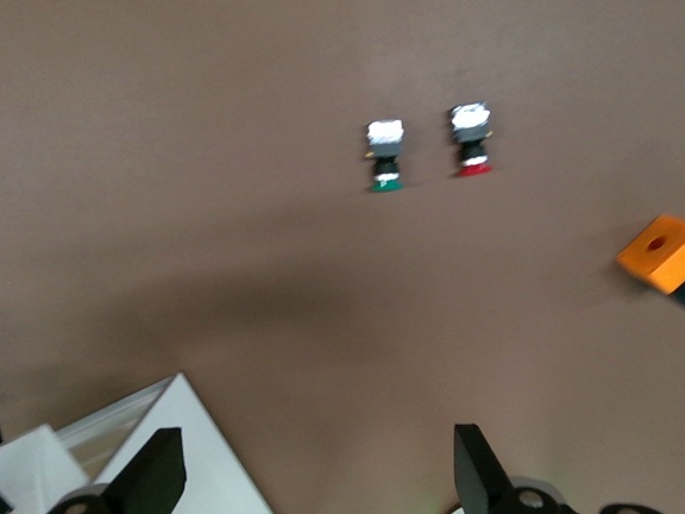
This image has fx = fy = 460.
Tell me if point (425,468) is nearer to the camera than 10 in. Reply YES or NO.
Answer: NO
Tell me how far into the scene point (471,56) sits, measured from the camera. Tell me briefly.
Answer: Roughly 20.2 in from the viewpoint.
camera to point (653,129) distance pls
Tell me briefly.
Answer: Looks like 20.5 in.
